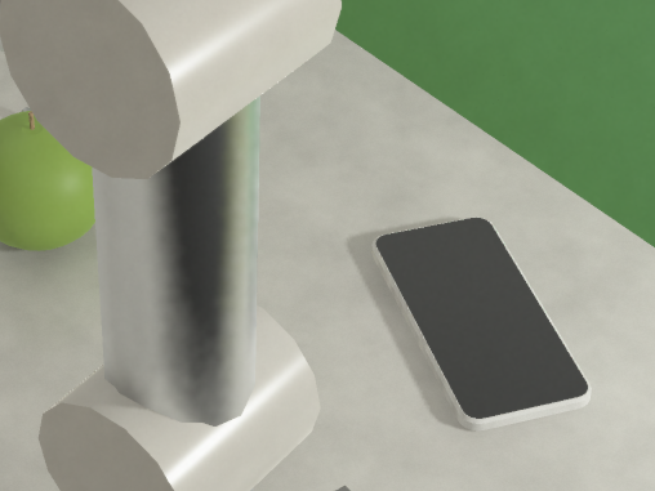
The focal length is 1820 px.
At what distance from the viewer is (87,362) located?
3.038ft

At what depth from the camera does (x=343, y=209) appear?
1024mm

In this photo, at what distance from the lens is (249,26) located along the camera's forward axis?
1.807 ft

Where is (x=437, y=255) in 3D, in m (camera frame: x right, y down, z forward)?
(0.060, 0.006, 0.984)

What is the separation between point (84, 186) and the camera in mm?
953

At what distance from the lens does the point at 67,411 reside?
0.669 metres

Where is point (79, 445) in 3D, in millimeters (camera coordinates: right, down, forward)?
(-92, 74, 677)

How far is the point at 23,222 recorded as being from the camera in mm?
948

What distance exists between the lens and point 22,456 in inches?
34.52

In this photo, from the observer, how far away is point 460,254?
0.985 metres

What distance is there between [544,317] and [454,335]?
5.1 cm
